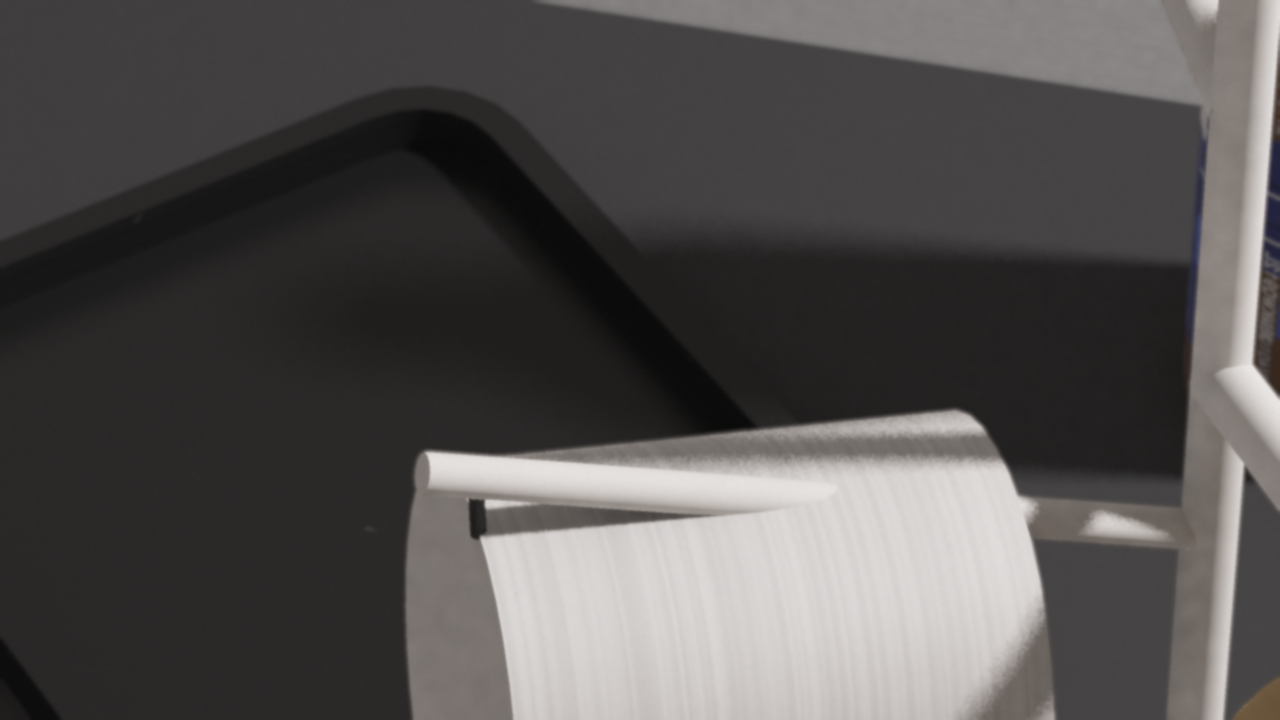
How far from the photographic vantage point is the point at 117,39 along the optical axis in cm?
131.5

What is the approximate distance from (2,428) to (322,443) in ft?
0.228

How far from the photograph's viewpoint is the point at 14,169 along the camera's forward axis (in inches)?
50.46

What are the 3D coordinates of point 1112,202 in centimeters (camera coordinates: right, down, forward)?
(10.6, -3.5, 126.8)

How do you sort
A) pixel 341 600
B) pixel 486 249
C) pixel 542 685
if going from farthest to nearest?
pixel 486 249 > pixel 341 600 > pixel 542 685

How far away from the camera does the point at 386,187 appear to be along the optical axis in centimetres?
127.1

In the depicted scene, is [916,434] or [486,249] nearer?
[916,434]

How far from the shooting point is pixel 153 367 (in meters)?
1.228

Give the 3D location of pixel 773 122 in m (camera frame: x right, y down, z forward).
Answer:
(0.031, -0.054, 1.290)

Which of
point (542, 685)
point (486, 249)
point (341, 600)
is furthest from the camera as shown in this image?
point (486, 249)

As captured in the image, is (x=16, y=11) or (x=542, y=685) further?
(x=16, y=11)

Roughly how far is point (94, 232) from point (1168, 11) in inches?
17.85

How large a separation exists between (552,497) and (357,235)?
1.393ft

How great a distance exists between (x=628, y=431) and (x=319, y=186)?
10.7 centimetres

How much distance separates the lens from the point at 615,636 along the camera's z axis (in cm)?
83.9

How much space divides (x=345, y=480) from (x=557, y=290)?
2.93 inches

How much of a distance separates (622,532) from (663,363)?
380mm

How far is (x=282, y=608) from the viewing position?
117.4cm

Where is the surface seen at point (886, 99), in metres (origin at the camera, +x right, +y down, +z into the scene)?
(0.057, -0.060, 1.295)

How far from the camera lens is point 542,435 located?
1.211m

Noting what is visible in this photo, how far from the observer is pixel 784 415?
119.7 cm

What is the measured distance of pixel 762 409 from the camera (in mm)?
1199

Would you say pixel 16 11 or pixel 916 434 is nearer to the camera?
pixel 916 434
